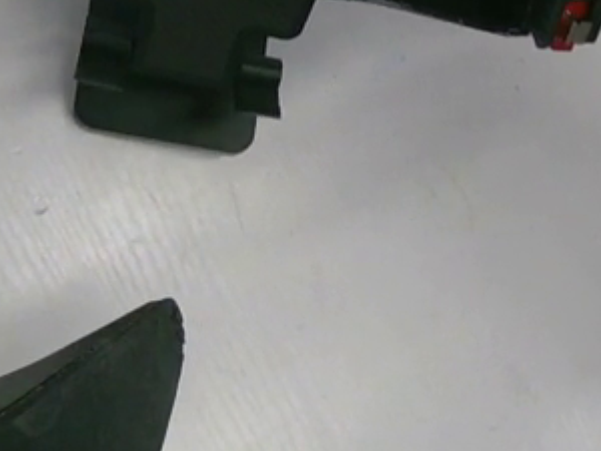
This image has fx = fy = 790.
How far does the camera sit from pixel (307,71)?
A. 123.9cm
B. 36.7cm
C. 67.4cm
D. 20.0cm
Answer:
B
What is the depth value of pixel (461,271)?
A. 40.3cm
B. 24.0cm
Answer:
A
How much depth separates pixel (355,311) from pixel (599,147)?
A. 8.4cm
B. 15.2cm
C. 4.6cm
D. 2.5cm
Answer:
A
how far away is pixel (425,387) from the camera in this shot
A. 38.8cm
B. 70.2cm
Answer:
A
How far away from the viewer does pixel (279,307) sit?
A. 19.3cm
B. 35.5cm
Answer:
B
